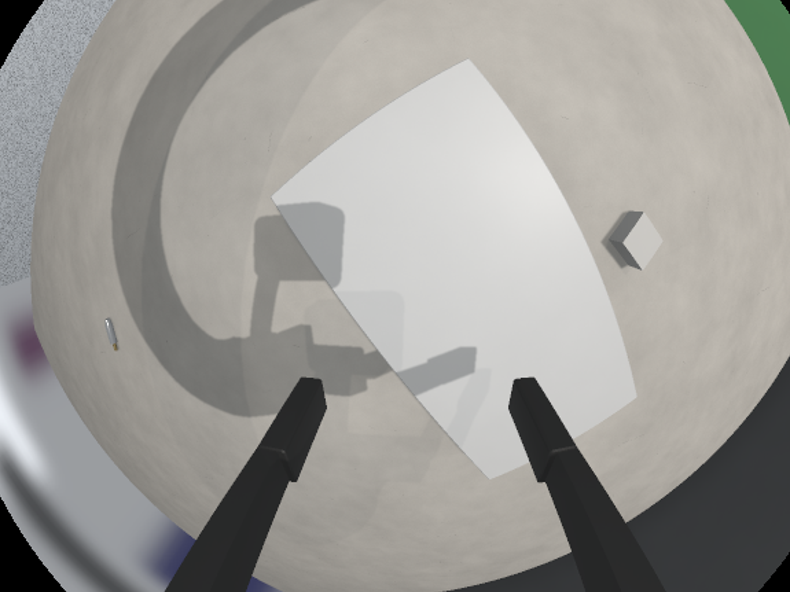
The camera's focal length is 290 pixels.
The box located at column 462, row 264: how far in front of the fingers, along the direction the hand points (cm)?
4.0
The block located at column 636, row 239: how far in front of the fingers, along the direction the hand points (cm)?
5.4
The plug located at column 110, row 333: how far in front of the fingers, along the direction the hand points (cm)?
8.9
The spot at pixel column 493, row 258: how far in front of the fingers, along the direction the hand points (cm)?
3.9
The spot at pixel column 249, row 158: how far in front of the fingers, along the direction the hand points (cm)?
8.4
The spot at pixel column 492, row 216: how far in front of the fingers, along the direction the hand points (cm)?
3.9
